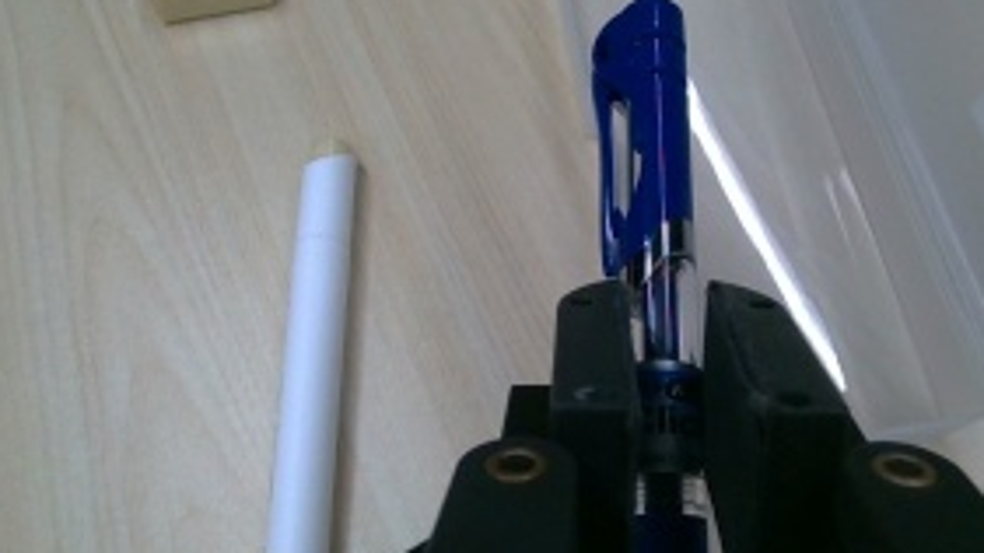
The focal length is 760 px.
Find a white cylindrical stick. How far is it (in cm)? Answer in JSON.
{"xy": [302, 498], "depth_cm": 15.6}
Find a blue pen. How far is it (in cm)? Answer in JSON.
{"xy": [642, 36], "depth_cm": 10.7}
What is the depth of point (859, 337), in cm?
18.4
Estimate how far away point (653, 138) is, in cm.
9.9
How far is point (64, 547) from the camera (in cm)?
15.9
